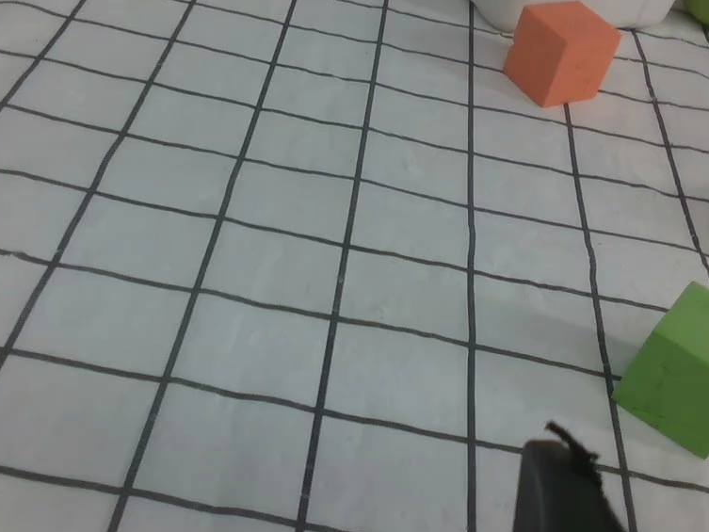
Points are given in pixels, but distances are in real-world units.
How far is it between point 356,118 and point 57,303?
17.5 centimetres

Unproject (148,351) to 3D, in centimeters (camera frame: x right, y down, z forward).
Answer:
(-6.6, 2.7, 26.9)

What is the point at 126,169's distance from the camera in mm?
335

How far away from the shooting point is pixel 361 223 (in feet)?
1.112

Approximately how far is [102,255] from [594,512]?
234mm

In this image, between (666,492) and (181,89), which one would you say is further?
(181,89)

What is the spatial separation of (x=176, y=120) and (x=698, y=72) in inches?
12.31

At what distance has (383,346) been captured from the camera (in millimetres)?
291

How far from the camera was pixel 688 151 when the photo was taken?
0.432 m

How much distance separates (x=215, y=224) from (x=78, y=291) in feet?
0.198

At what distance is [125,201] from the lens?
0.321m

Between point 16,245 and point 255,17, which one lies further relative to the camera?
point 255,17

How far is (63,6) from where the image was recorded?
0.421 metres

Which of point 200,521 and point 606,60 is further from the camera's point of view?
point 606,60

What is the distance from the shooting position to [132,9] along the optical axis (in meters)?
0.430

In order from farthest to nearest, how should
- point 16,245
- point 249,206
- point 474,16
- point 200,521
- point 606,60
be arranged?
point 474,16
point 606,60
point 249,206
point 16,245
point 200,521

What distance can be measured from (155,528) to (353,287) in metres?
0.118

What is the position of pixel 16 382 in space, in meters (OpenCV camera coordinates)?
(-0.101, 0.035, 0.251)

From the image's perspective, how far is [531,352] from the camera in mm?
303

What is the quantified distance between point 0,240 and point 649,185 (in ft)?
0.924

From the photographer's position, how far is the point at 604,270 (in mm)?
346

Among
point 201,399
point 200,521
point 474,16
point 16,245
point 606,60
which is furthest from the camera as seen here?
point 474,16

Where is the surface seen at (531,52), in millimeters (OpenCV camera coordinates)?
(88, -107, 434)
